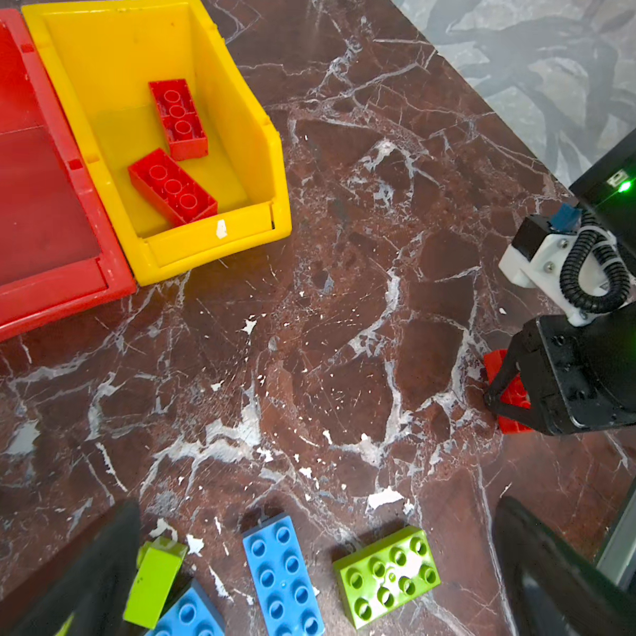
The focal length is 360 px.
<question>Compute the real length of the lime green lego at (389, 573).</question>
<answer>0.07 m.</answer>
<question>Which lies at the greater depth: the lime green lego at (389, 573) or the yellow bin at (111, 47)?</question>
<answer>The yellow bin.</answer>
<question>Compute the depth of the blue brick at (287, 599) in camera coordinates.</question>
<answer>0.21 m.</answer>
